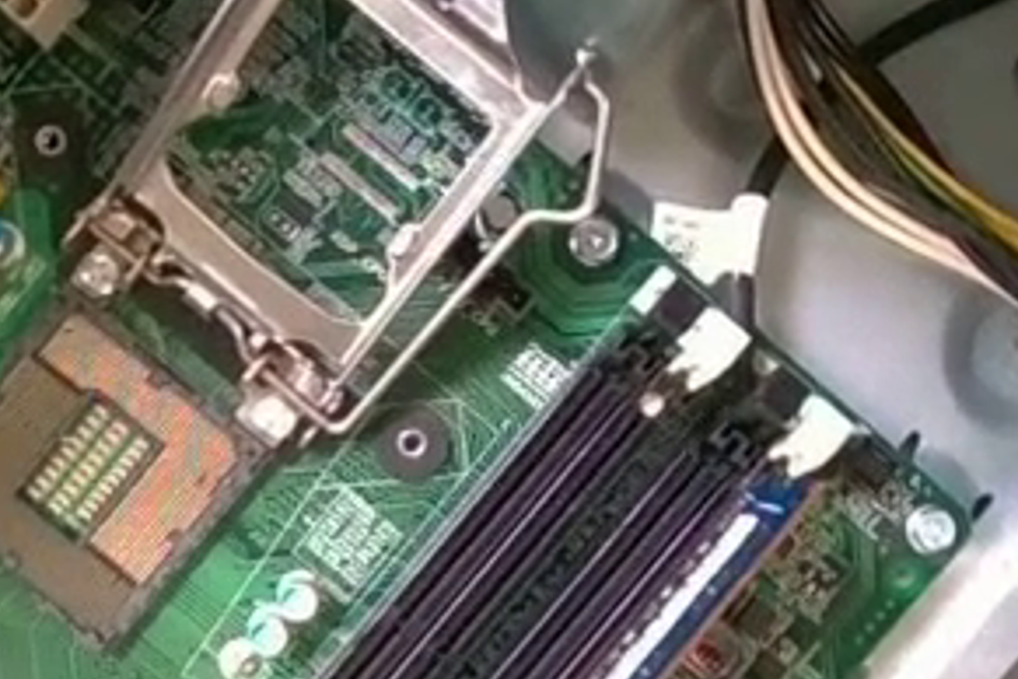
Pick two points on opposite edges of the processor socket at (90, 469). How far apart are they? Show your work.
Physical size ≈ 3.9 cm
Endpoints: (13, 565), (167, 374)
Size in pixels = √((167 − 13)² + (565 − 374)²) = 245 px
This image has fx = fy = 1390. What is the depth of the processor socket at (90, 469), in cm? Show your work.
Depth = focal length × physical size / size in pixels = 1390 × 3.9 / 245 = 22.1 cm
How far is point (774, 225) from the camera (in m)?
0.228
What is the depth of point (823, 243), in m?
0.229
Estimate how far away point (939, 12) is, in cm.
22.4
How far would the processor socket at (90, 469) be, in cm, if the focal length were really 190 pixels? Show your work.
Depth = focal length × physical size / size in pixels = 190 × 3.9 / 245 = 3.0 cm
